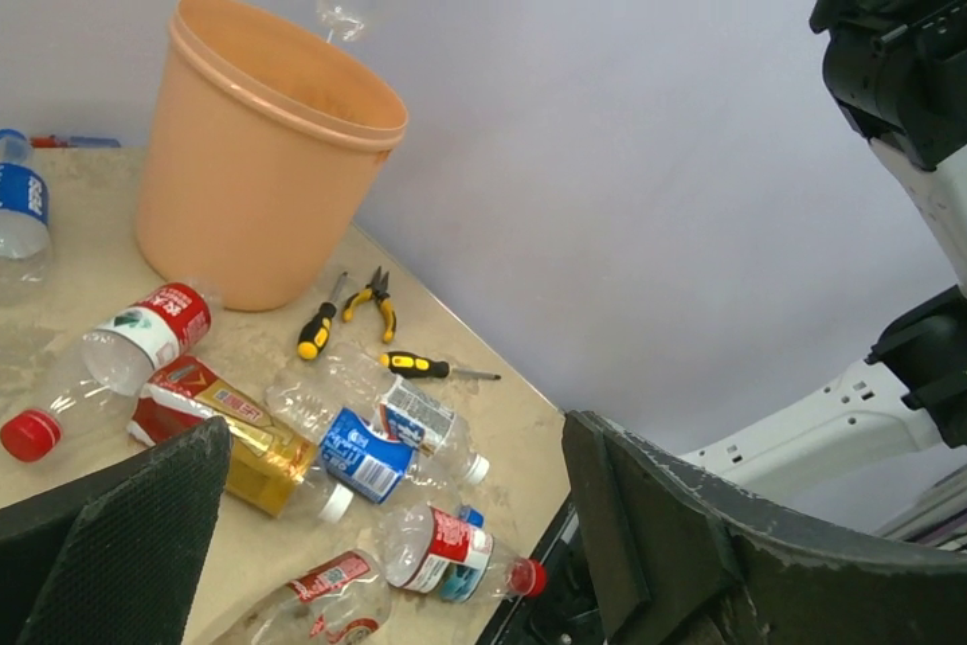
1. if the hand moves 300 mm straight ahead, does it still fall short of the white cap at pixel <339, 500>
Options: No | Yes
No
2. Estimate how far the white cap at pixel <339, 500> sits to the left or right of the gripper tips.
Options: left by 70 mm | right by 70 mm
left by 70 mm
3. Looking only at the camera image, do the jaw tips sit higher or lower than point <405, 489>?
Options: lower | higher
higher
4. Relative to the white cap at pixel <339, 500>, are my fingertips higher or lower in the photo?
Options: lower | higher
higher
